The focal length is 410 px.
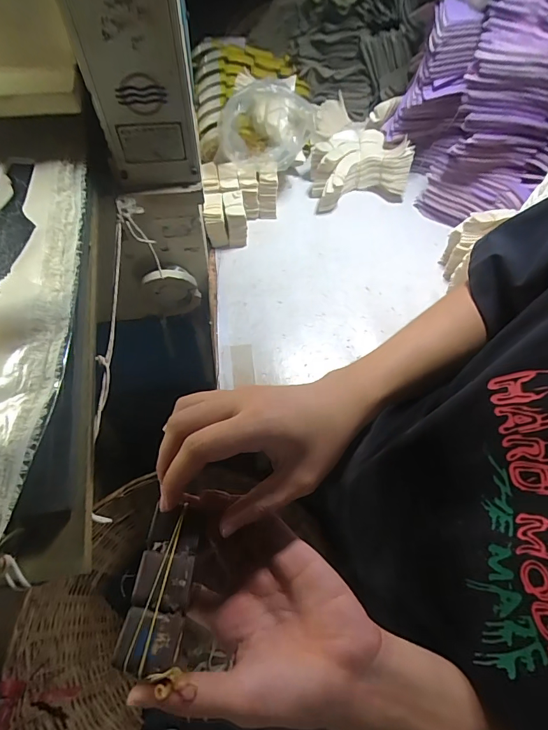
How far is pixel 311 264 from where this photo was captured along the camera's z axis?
0.765m

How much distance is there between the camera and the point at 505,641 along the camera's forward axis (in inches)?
9.14

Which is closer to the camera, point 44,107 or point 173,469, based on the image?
point 173,469

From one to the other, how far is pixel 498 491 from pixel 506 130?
69.6 centimetres

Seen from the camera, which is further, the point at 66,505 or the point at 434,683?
the point at 66,505

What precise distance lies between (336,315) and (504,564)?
52.1 cm

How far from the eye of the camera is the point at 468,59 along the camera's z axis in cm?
71.0

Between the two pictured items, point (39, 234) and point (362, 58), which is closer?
point (39, 234)

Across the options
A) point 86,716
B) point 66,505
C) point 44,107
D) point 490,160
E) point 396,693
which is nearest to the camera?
point 396,693

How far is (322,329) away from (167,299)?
264 mm

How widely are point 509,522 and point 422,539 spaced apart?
0.270ft

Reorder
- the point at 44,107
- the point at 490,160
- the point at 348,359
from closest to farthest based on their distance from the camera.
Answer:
the point at 44,107
the point at 348,359
the point at 490,160

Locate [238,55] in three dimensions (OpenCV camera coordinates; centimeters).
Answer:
(-7.6, -66.3, 90.5)

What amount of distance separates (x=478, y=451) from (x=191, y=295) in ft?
1.715

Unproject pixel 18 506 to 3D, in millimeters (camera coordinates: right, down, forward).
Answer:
(-208, 116, 326)

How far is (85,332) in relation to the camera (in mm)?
428

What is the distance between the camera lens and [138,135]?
19.24 inches

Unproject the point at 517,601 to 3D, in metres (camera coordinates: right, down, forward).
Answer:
(0.135, 0.131, 0.222)

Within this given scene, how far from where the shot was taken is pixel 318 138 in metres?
0.859

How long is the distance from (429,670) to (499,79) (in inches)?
31.28

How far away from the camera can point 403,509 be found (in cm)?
33.0

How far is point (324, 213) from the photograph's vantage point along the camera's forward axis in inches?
32.25

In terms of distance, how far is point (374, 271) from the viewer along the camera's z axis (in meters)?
0.767
